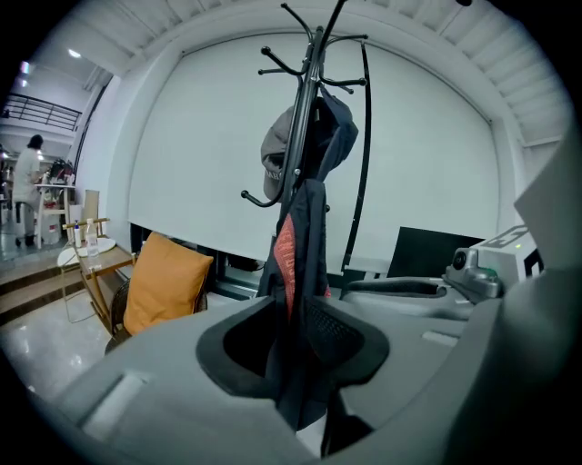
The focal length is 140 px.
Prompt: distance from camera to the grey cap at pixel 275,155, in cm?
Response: Somewhere near 30 centimetres.

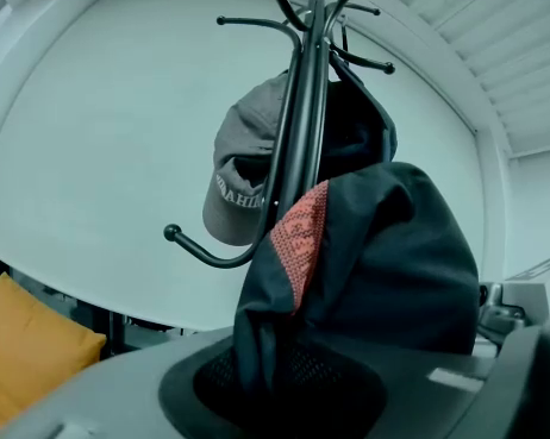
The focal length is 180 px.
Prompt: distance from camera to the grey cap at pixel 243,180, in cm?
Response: Somewhere near 20 centimetres.

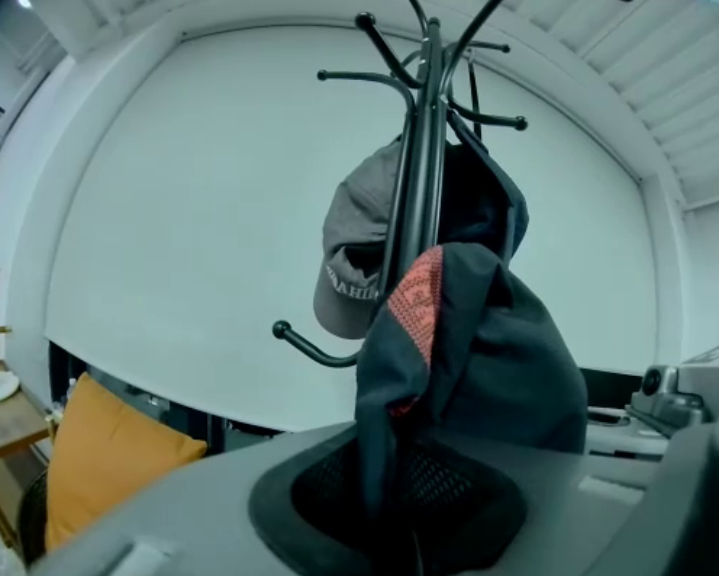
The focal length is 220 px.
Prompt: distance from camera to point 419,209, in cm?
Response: Somewhere near 20 centimetres.

